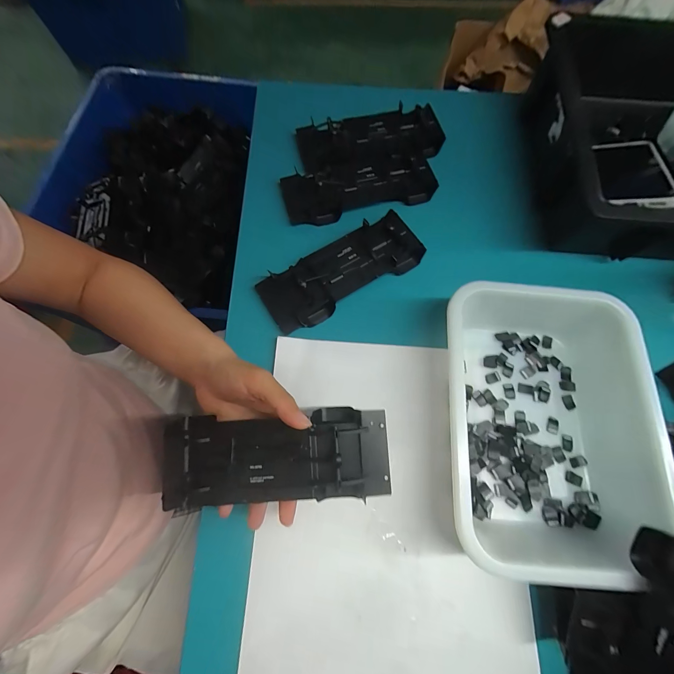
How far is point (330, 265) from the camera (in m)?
0.347
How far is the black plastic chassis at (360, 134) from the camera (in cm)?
42.1
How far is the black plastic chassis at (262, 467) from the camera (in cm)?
26.6
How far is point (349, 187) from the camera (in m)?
0.388
